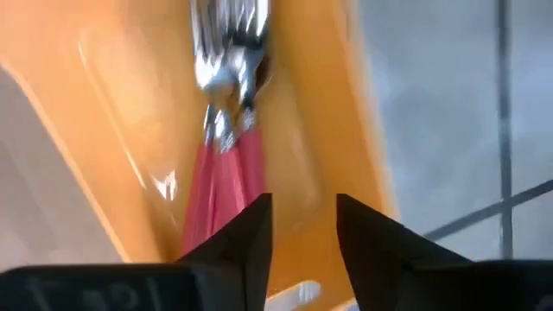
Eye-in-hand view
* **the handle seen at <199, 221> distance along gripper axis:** 6 centimeters
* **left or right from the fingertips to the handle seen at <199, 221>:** left
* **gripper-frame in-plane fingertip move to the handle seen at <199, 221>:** 6 centimeters to the left; 5 centimeters down
